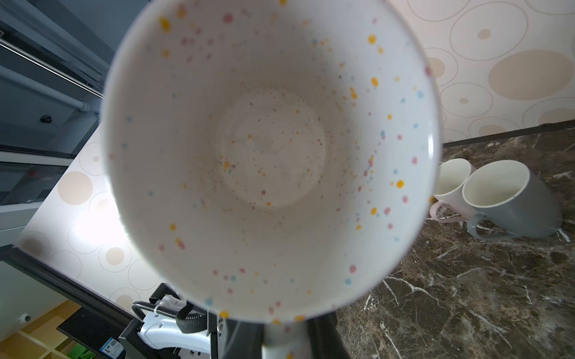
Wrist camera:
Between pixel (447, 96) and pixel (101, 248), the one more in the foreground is pixel (447, 96).
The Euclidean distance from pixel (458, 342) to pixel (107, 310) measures 94.5 cm.
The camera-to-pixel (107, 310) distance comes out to 66.2 cm.
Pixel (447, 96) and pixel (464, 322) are 45.9 cm apart.
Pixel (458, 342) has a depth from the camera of 31.5 cm.
